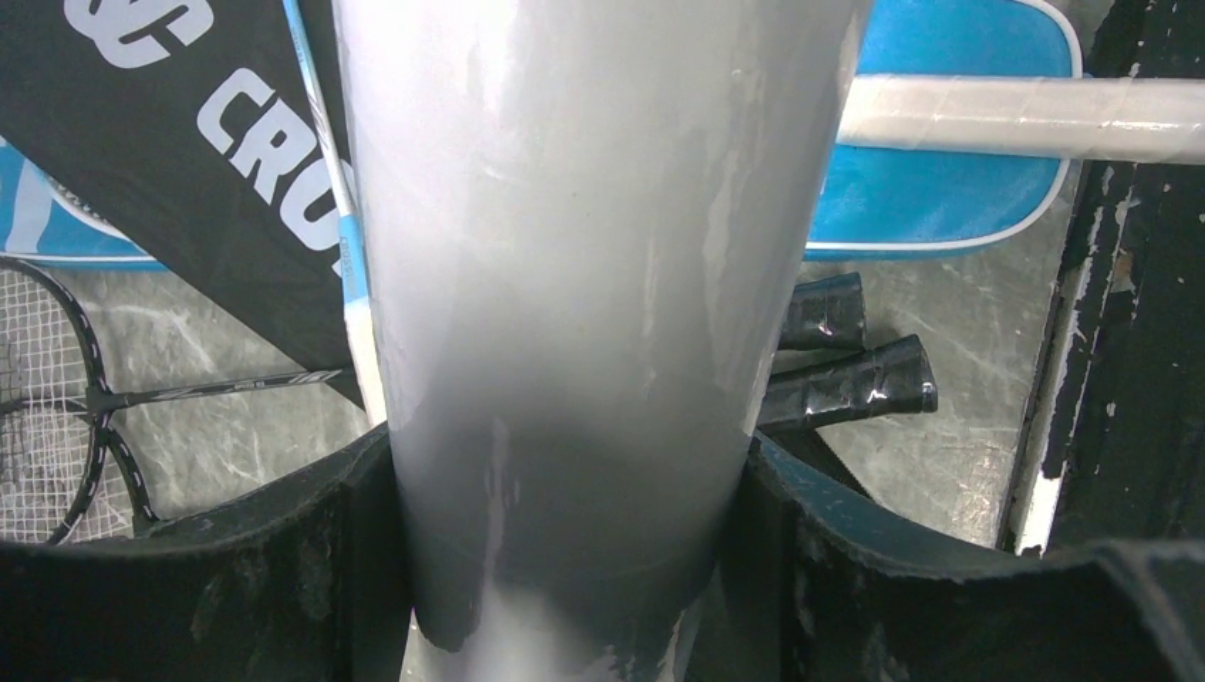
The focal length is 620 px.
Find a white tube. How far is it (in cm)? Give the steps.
Pixel: (1119, 120)
Endpoints: (1021, 153), (1024, 78)
Size in the image = sqrt((1024 - 1021)^2 + (153 - 78)^2) = 75 px
Real size: about 2.6 cm
Distance = focal length * real size / size in the image = 620 * 2.6 / 75 = 21.5 cm
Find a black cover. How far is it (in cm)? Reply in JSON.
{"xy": [114, 71], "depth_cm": 35.0}
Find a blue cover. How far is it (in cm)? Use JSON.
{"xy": [914, 205], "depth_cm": 23.9}
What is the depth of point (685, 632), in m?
0.113
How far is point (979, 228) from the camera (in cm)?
23.1
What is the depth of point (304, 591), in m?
0.077
